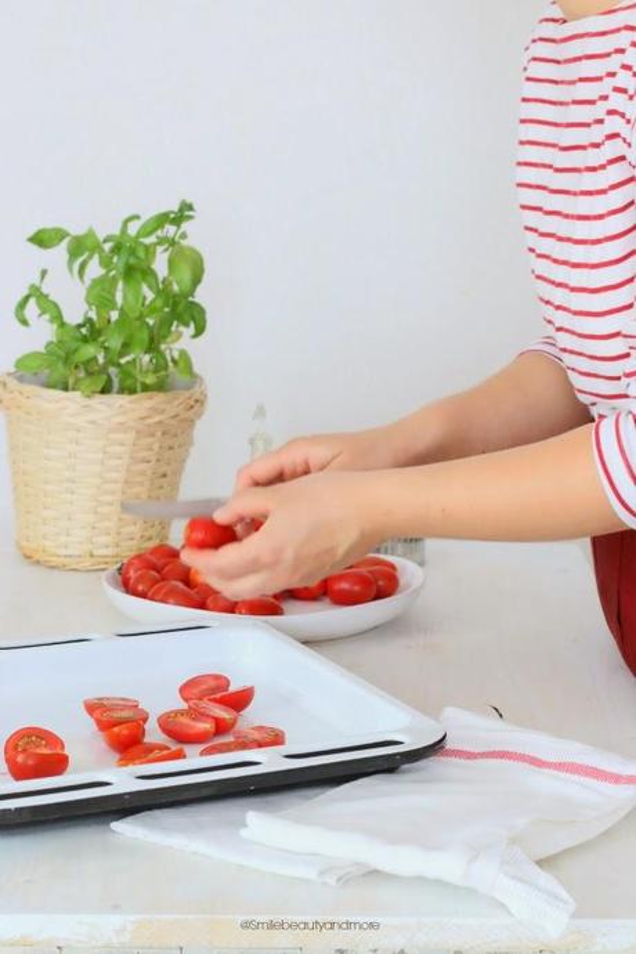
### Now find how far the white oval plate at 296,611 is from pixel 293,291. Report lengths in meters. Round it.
0.7 meters.

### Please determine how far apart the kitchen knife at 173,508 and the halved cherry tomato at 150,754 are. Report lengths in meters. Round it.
0.3 meters.

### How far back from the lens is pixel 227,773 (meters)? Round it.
1.7 meters.

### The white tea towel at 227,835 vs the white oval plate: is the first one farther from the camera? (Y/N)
N.

